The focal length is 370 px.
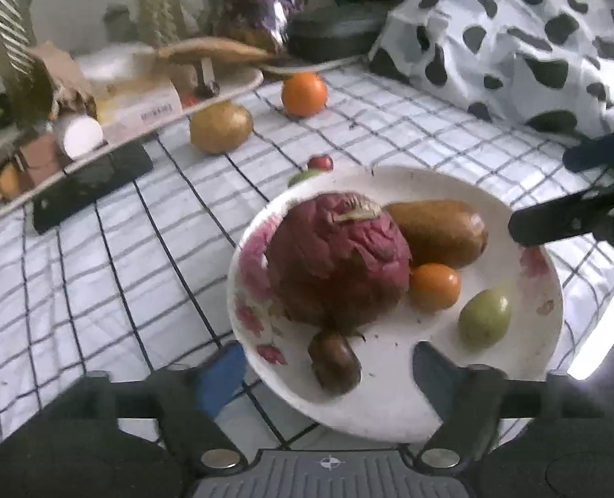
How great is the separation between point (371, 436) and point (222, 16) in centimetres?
59.3

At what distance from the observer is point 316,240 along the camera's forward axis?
173mm

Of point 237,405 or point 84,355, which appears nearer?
point 237,405

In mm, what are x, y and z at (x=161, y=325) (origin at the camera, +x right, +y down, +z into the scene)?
(-98, 50, 233)

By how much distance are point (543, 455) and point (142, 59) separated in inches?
22.87

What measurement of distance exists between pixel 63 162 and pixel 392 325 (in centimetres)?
40.1

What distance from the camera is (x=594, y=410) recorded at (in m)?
0.063

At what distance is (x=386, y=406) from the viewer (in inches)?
6.90

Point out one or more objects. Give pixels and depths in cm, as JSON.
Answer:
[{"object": "big crimson leafy-skinned fruit", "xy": [337, 260], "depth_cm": 16.9}, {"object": "brown pear", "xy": [437, 233], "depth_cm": 21.6}, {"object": "white floral-rimmed plate", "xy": [528, 355], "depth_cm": 17.5}, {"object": "green oval fruit", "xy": [485, 318], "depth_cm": 18.5}, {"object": "small dark-brown oval fruit", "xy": [333, 361], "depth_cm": 16.9}]

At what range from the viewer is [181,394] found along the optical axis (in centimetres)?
8.5

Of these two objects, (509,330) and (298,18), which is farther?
(298,18)

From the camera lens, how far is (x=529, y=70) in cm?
35.2

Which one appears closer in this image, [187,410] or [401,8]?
[187,410]

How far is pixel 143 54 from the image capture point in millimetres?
444

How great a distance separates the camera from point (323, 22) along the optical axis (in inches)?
18.00

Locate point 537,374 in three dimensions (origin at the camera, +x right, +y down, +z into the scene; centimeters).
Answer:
(11.6, 6.3, 15.4)

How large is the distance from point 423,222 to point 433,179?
0.063 meters

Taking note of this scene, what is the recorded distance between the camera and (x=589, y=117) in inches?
12.04
